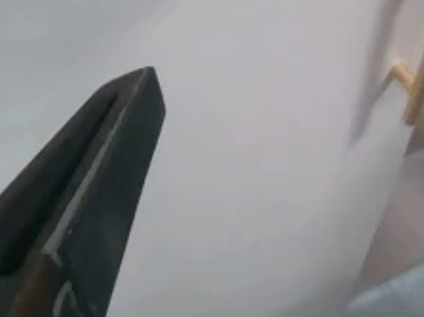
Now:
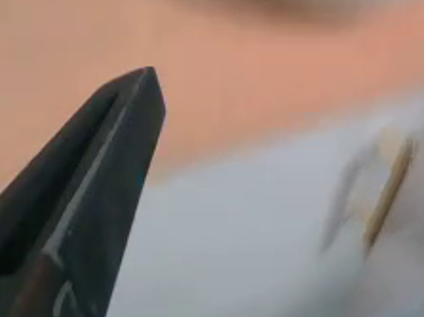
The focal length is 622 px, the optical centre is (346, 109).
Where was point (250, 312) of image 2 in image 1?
[270, 224]
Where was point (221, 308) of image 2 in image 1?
[235, 209]
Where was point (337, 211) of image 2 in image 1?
[373, 69]
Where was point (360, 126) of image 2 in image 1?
out of view
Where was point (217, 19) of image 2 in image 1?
out of view
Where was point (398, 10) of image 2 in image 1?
out of view
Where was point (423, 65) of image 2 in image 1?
out of view
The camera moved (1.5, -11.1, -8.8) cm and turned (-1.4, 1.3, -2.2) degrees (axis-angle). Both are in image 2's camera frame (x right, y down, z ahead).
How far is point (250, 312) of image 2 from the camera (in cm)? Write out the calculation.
Match in image 1: (270, 224)
Lens distortion: small
With the camera's turn undone = (270, 224) rotated by (1.4, -1.3, 2.2) degrees = (252, 205)
Disparity in y = 205 − 312 = -107 px
Pixels from centre = 205 − 109 = 96 px
Depth = (focal length × move down − pixels from centre × move ahead) / disparity = (622 × (-11.1) − 96 × (-8.8)) / (-107) = (-6904.2 − (-844.8)) / (-107) = -6059.4 / (-107) = 56.6 cm
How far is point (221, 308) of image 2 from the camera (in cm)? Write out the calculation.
Match in image 1: (235, 209)
Lens distortion: small
With the camera's turn undone = (235, 209) rotated by (1.4, -1.3, 2.2) degrees = (217, 189)
Disparity in y = 189 − 308 = -119 px
Pixels from centre = 189 − 109 = 80 px
Depth = (focal length × move down − pixels from centre × move ahead) / disparity = (622 × (-11.1) − 80 × (-8.8)) / (-119) = (-6904.2 − (-704)) / (-119) = -6200.2 / (-119) = 52.1 cm
